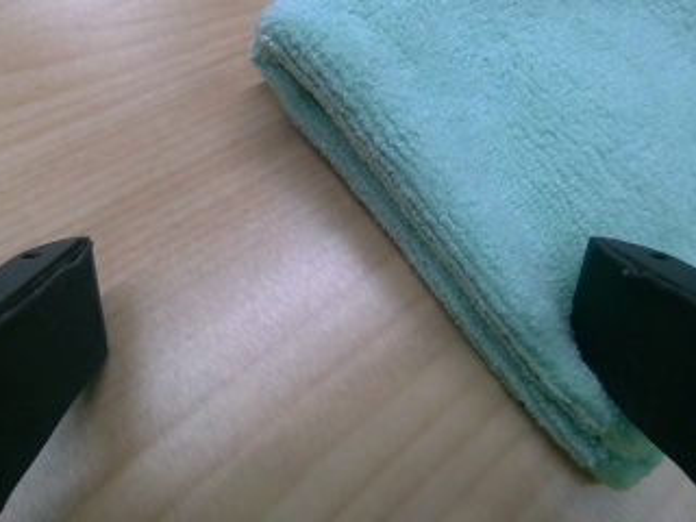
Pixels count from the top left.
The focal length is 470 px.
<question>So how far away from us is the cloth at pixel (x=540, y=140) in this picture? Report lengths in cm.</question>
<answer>Depth: 10.4 cm.</answer>
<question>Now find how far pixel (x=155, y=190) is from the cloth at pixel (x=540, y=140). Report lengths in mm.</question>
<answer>Approximately 86 mm.</answer>
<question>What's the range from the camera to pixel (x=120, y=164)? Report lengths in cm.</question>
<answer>About 10.8 cm.</answer>
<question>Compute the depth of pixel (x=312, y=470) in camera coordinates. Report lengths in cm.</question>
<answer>It's 8.7 cm away.</answer>
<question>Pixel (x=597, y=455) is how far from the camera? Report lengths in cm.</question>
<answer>I'd estimate 8.4 cm.</answer>
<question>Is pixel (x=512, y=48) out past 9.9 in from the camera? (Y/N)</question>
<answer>N</answer>
